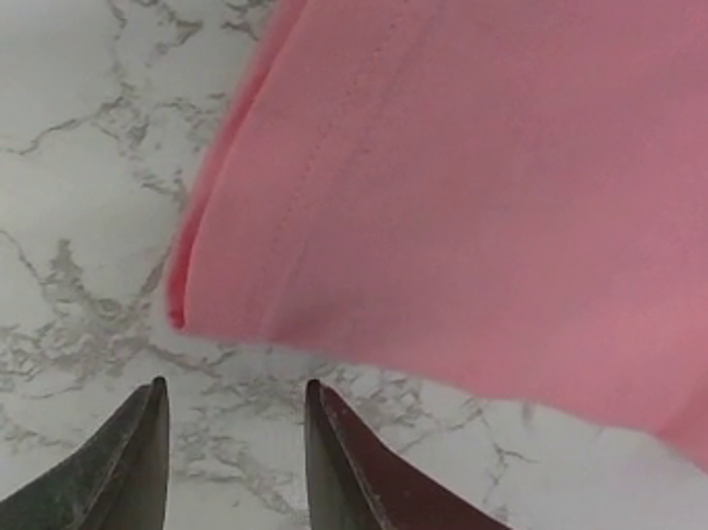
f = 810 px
Prompt: what's the forward distance to the pink cloth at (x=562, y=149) from the fingertips along the approach axis
[A] 3.5 cm [B] 5.2 cm [C] 7.7 cm [D] 11.3 cm
Response: B

Prompt: Find the left/right offset of the pink cloth relative to the tips of the gripper.
[A] left: 6.9 cm [B] right: 6.9 cm
Response: B

